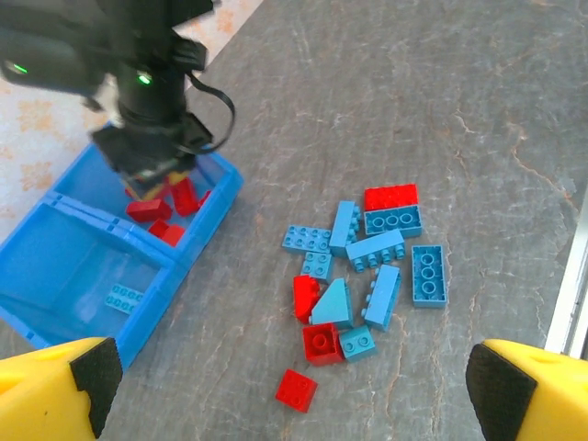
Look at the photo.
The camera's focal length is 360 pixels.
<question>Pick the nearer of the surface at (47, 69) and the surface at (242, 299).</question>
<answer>surface at (47, 69)</answer>
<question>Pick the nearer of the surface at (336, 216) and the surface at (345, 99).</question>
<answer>surface at (336, 216)</answer>
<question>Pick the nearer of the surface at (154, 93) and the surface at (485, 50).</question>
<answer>surface at (154, 93)</answer>
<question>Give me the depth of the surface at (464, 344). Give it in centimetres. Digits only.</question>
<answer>35.4</answer>
